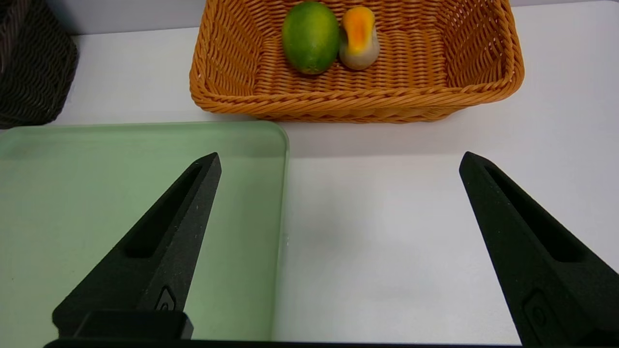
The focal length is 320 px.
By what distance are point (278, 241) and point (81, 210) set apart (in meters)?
0.229

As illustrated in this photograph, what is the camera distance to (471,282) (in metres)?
0.290

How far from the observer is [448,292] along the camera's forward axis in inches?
11.34

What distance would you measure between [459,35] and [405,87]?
7.9 cm

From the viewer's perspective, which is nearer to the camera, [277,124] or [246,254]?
[246,254]

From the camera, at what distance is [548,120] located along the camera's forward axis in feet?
1.158

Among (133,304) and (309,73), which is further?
(309,73)

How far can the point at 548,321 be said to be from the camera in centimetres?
7.6

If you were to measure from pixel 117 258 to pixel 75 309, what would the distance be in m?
0.014

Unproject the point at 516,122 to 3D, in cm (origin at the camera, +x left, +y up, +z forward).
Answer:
(-23.3, 6.3, 35.5)

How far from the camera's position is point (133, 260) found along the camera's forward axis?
0.076m

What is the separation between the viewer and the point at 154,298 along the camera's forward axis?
7.3 centimetres

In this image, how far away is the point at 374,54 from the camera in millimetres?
349

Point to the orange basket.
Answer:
(358,102)

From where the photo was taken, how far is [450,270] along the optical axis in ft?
0.971

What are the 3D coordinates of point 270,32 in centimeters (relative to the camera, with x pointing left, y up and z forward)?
(5.5, 18.9, 40.8)

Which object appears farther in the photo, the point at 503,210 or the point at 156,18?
the point at 156,18

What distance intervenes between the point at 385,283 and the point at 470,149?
17.6cm
